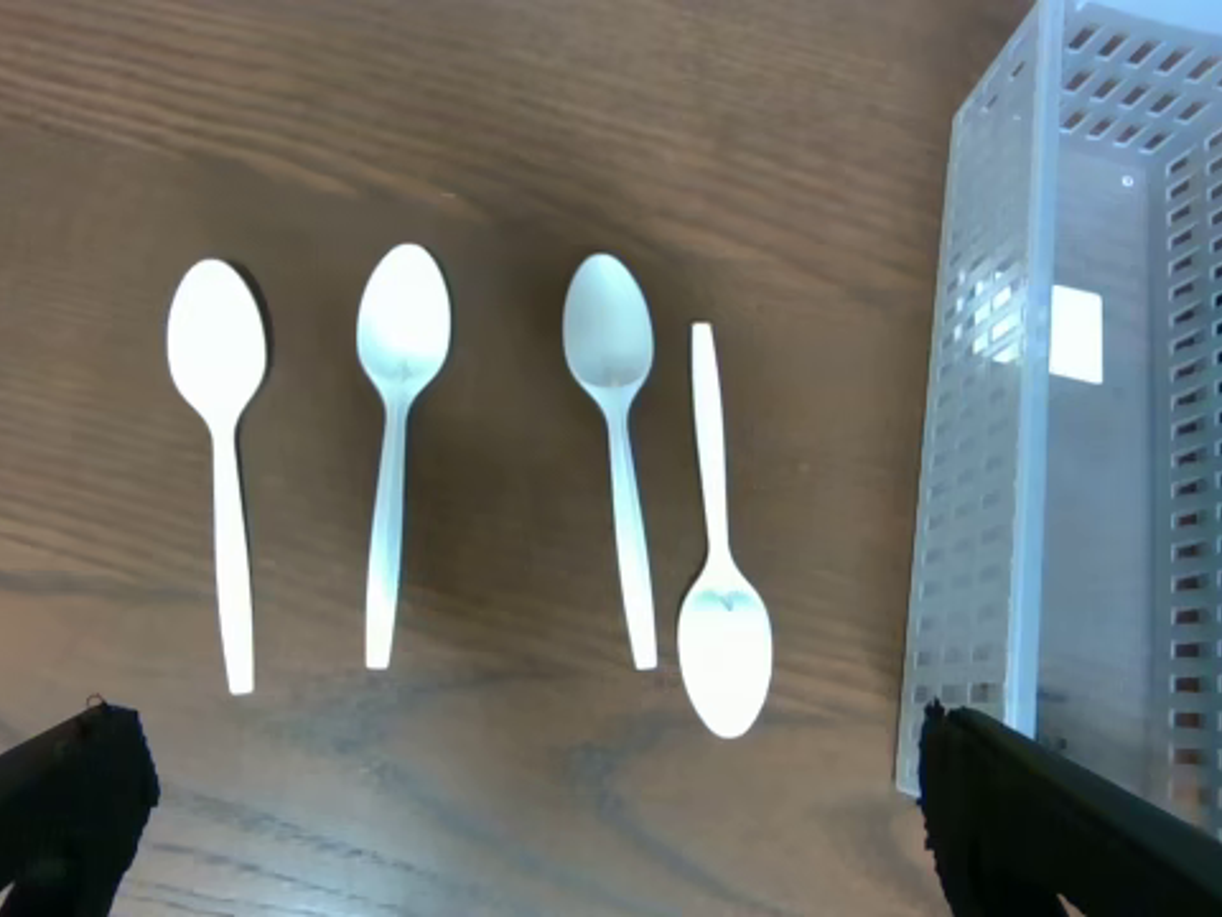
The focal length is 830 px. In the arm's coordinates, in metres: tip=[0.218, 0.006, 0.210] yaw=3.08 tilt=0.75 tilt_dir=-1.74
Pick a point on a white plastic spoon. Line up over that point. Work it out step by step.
White plastic spoon: at (217, 329)
Where the gripper would land: (462, 717)
Gap right in the picture ≈ -0.101 m
Gap up in the picture ≈ 0.147 m
Picture right, in the arm's axes = (cos(yaw), sin(yaw)) = (cos(3.08), sin(3.08)) = (-0.998, 0.062)
Picture up, in the arm's axes = (-sin(yaw), cos(yaw)) = (-0.062, -0.998)
Move = gap right × picture right + gap up × picture up = -0.101 × (-0.998, 0.062) + 0.147 × (-0.062, -0.998) = (0.092, -0.153) m
Goal = tip + move = (0.218, 0.006) + (0.092, -0.153) = (0.310, -0.147) m
Distance to move = √(0.092² + (-0.153)²) = 0.179 m
Lined up to begin with (within 0.02 m)? 0.179 ≥ 0.02, so no
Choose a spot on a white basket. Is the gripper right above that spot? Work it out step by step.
White basket: at (1121, 615)
Where the gripper would land: (462, 717)
Gap right in the picture ≈ 0.270 m
Gap up in the picture ≈ 0.042 m
Picture right, in the arm's axes = (cos(yaw), sin(yaw)) = (cos(3.08), sin(3.08)) = (-0.998, 0.062)
Picture up, in the arm's axes = (-sin(yaw), cos(yaw)) = (-0.062, -0.998)
Move = gap right × picture right + gap up × picture up = 0.270 × (-0.998, 0.062) + 0.042 × (-0.062, -0.998) = (-0.272, -0.025) m
Goal = tip + move = (0.218, 0.006) + (-0.272, -0.025) = (-0.054, -0.019) m
Distance to move = √((-0.272)² + (-0.025)²) = 0.273 m
Lined up (within 0.02 m)? 0.273 ≥ 0.02, so no
